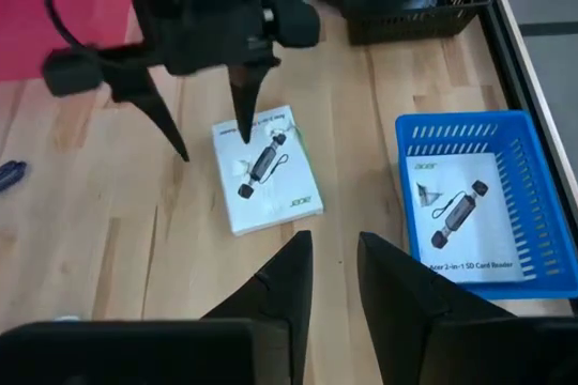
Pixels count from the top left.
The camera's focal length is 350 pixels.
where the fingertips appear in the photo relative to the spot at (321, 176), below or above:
Below
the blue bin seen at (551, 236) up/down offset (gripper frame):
Down 6.9cm
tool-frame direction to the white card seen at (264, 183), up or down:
Down
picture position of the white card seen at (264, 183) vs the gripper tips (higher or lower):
Higher
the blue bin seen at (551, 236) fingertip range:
23.2cm
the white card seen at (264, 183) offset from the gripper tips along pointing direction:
20.9cm
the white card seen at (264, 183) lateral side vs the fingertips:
Left
